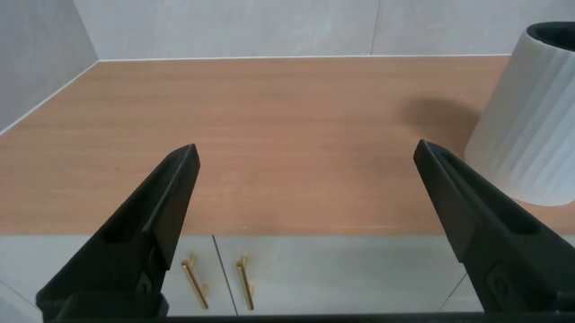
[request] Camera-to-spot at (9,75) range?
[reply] Approx. 56.4 centimeters.
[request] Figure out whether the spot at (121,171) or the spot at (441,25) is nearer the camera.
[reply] The spot at (121,171).
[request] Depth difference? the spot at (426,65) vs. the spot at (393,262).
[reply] Approx. 36.4 centimeters.
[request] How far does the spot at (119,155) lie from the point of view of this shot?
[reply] Approx. 47.0 centimeters.
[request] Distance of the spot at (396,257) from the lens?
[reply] Approx. 42.5 centimeters.
